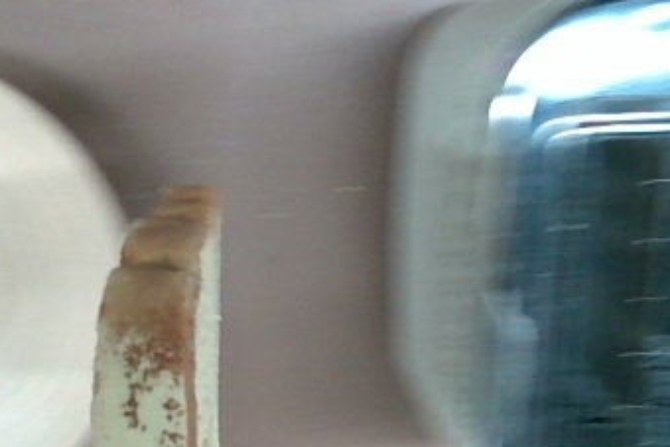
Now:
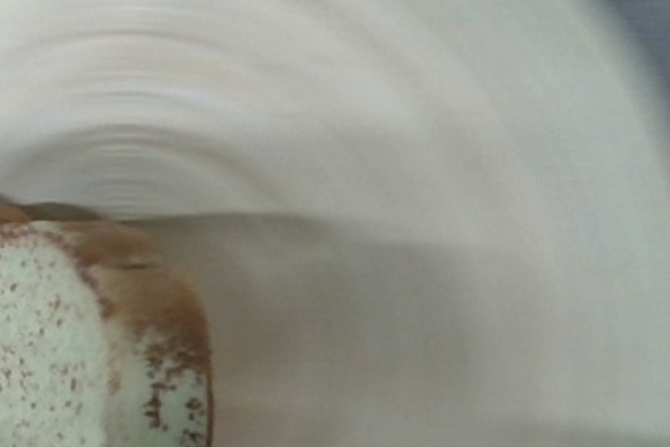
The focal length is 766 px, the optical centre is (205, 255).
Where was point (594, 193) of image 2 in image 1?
[107, 199]
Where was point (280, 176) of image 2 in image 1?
out of view
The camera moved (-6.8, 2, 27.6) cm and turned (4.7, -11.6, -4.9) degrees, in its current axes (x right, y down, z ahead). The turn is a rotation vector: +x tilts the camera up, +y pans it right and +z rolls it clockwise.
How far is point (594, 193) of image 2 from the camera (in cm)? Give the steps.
Match in image 1: (107, 199)
Lens distortion: small
Corrected for the turn = (107, 199) rotated by (-4.7, 11.6, 4.9) degrees = (265, 261)
Disparity in x = 265 − 594 = -329 px
Pixels from centre = 265 − 205 = 60 px
Depth = (focal length × move right − pixels from centre × move ahead) / disparity = (766 × (-6.8) − 60 × 27.6) / (-329) = (-5208.8 − 1656) / (-329) = -6864.8 / (-329) = 20.9 cm
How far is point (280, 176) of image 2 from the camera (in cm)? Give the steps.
Match in image 1: out of view, so can't triangulate
Depth ≈ 22.4 cm
